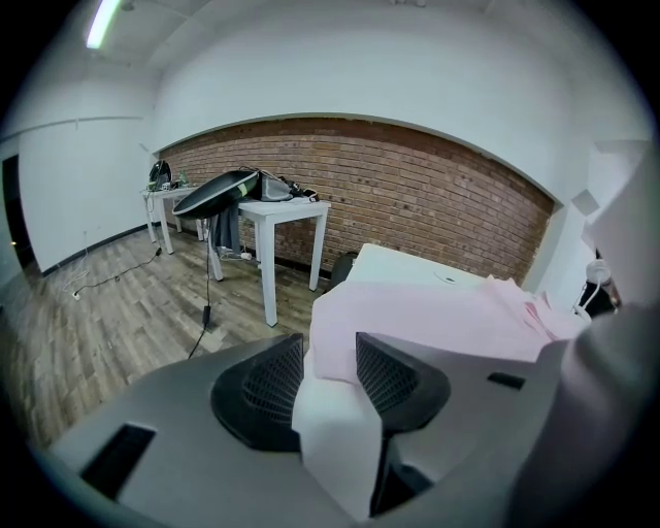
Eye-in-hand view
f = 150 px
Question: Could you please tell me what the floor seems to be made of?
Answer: Wood or wood-look planks

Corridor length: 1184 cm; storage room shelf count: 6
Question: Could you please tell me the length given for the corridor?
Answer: The corridor's length is given as 1184 cm.

Question: How much extra distance from the camera does the brick wall @ (413, 195) have compared with the garment @ (433, 314)? [centimetres] Round it.
Answer: approx. 86 cm

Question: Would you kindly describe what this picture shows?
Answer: A gripper with two black, textured fingers is next to a pale pink cloth on a white table, in a room with white tables, a brick wall section and a plank-patterned floor.

